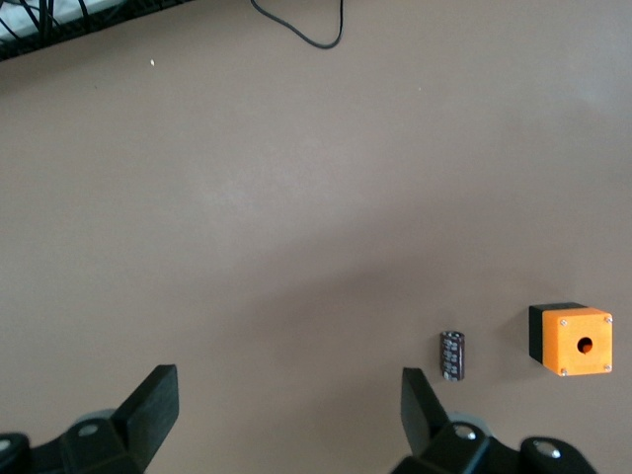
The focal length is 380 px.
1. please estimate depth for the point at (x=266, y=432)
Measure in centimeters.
53.7 centimeters.
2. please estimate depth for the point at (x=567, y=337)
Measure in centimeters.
48.8 centimeters.
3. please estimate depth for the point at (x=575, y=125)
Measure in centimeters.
52.8 centimeters.
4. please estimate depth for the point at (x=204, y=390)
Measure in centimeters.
52.8 centimeters.
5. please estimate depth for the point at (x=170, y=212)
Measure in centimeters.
50.8 centimeters.
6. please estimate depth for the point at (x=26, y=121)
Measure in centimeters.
49.1 centimeters.
